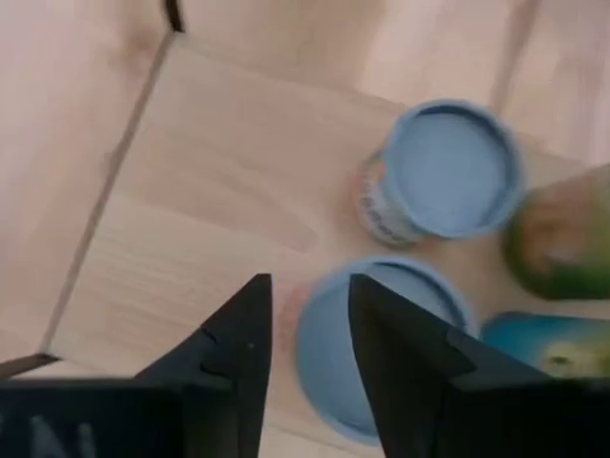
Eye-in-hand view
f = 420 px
- How far should I advance the hand so its fingertips are level with the blue-topped can seen at (439, 183)?
- About 9.4 centimetres
- In this picture, the green can seen at (595, 233) is left of the gripper or right?
- Right
- does the gripper's pointing line pass within 3 centimetres of the blue-topped can seen at (439, 183)
- No
- Tell me whether the jaws would still fall short of the green can seen at (595, 233) once pushed 4 centimetres along their axis.
- Yes
